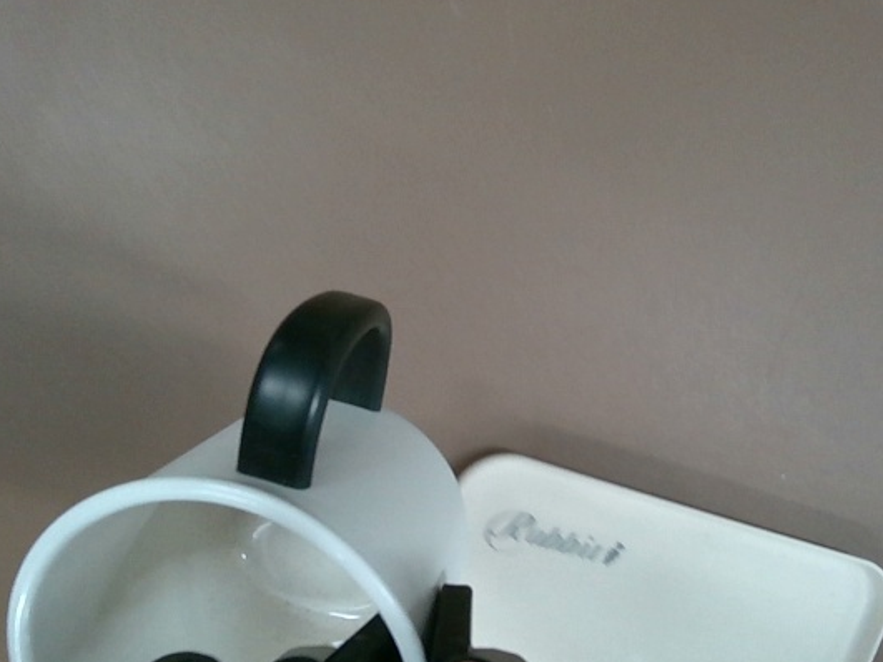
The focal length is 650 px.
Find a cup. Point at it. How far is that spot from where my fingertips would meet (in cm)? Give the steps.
Where the fingertips would meet: at (425, 644), depth ≈ 16.4 cm
Cup: at (263, 556), depth ≈ 20.7 cm
Forward = object depth - fingertip depth = 20.7 - 16.4 = 4.3 cm
Right of the fingertips ≈ -5.5 cm
Down from the fingertips ≈ -1.2 cm
Straight-line distance = √(forward² + right² + down²) = √(4.3² + (-5.5)² + (-1.2)²) = 7.1 cm
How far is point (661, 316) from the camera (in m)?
0.384
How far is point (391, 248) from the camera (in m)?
0.362
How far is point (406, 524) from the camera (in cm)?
15.2
